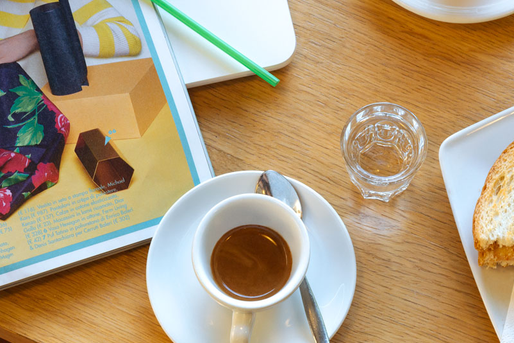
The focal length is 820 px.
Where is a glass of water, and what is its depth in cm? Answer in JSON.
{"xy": [383, 149], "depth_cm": 49.9}
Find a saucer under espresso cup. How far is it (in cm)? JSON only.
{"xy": [273, 322], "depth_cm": 44.5}
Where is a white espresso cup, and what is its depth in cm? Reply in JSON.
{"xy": [247, 217], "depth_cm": 44.1}
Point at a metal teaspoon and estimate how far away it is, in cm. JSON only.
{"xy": [309, 302], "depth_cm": 43.9}
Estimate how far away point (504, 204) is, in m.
0.457
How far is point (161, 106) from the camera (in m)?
0.471
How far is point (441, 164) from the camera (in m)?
0.462
